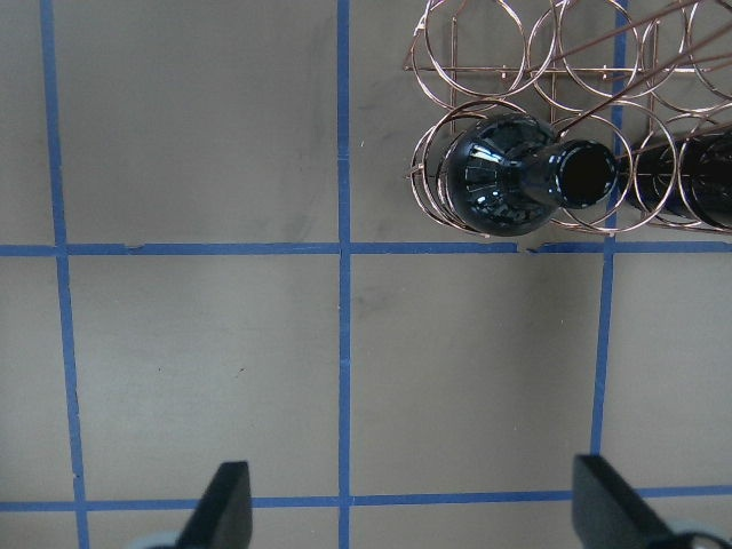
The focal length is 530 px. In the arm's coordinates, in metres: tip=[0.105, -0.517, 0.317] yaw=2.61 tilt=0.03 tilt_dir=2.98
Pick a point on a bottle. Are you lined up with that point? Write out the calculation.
Bottle: pixel (507, 170)
Going straight down, the gripper lands at: (371, 311)
Error right in the image ≈ 0.065 m
Error up in the image ≈ 0.102 m
Image right, in the arm's axes = (cos(yaw), sin(yaw)) = (cos(2.61), sin(2.61)) = (-0.862, 0.507)
Image up, in the arm's axes = (-sin(yaw), cos(yaw)) = (-0.507, -0.862)
Move = error right × image right + error up × image up = 0.065 × (-0.862, 0.507) + 0.102 × (-0.507, -0.862) = (-0.108, -0.055) m
Goal = tip + move = (0.105, -0.517) + (-0.108, -0.055) = (-0.003, -0.572) m
Distance to move = √((-0.108)² + (-0.055)²) = 0.121 m
Lined up (within 0.02 m)? 0.121 ≥ 0.02, so no
